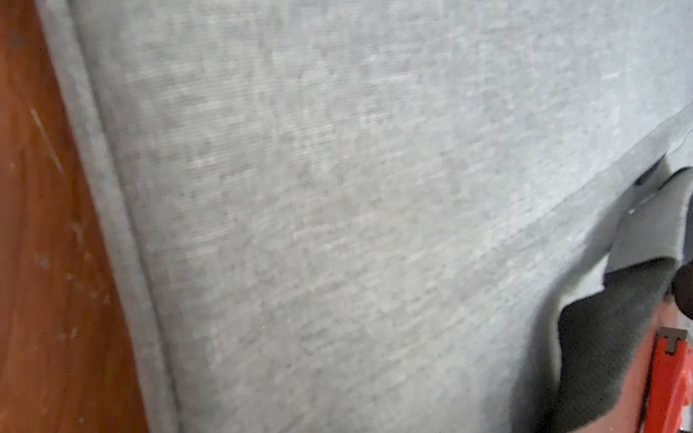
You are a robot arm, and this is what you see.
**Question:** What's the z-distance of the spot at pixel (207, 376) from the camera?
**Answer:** 0.070 m.

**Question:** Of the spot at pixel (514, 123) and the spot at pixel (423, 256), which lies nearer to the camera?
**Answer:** The spot at pixel (423, 256).

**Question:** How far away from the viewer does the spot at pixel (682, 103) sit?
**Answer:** 0.337 m.

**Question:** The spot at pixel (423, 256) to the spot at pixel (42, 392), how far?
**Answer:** 0.079 m.

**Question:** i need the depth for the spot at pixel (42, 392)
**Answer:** 0.069 m.

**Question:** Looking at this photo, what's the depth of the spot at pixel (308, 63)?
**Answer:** 0.079 m.

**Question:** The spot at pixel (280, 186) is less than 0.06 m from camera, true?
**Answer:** No.

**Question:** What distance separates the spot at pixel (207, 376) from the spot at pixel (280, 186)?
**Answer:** 0.031 m.

